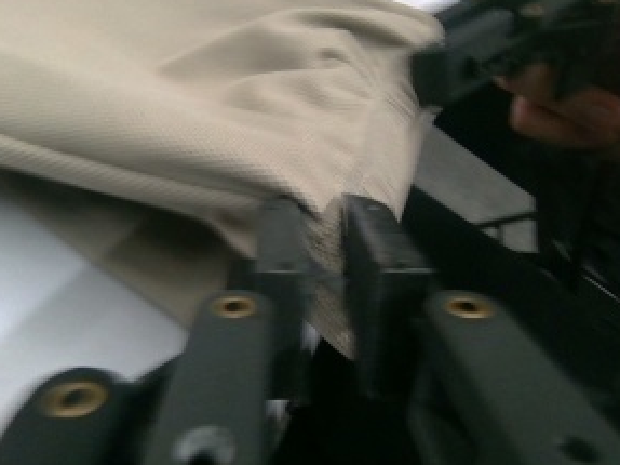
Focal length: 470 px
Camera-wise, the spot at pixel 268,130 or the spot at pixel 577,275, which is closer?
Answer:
the spot at pixel 268,130
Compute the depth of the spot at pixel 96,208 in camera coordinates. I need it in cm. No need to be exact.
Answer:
about 16 cm
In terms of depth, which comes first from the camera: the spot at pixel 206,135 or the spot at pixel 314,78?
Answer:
the spot at pixel 206,135
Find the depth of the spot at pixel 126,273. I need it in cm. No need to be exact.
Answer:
about 16 cm
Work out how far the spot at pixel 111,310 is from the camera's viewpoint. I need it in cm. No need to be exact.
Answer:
about 15 cm
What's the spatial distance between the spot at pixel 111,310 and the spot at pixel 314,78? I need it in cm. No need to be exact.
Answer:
about 11 cm
